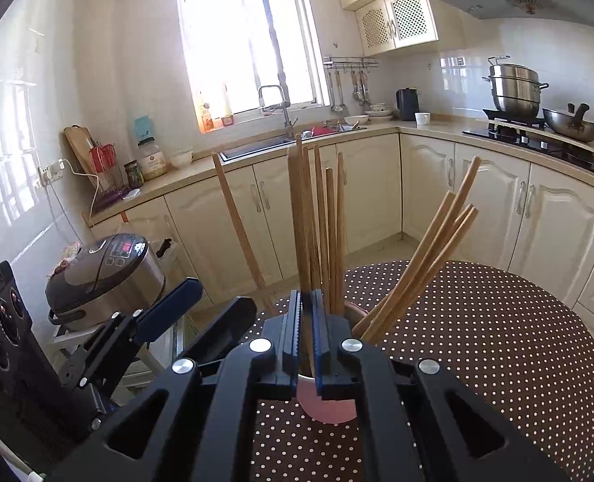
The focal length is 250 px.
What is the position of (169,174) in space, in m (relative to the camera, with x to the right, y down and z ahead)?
(-0.739, -0.384, 1.270)

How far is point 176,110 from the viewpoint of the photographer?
135.2 centimetres

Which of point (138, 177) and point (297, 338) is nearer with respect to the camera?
point (297, 338)

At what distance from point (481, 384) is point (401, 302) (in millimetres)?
205

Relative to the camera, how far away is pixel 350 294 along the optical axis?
0.37 metres

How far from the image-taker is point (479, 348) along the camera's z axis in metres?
0.23

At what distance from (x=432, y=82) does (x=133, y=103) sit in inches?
84.57

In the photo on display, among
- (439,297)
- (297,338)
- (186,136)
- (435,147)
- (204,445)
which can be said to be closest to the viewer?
(204,445)

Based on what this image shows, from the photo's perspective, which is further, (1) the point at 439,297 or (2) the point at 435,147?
(2) the point at 435,147

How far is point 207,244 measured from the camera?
1198 millimetres

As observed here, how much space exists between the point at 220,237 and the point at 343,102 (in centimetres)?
141.4

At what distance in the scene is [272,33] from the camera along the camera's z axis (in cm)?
141.6

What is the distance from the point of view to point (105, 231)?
933mm

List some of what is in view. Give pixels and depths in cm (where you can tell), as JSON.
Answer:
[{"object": "pink cup", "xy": [328, 407], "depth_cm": 18.9}, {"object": "rice cooker", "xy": [105, 276], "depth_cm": 43.5}, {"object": "sink", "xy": [271, 143]}, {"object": "round table", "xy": [485, 329], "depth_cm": 25.2}]

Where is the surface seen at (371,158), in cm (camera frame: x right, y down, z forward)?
(42.2, -47.1, 132.6)

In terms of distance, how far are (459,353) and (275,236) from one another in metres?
1.14

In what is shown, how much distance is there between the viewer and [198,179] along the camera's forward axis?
106.1 cm

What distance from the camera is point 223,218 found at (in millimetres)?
1180
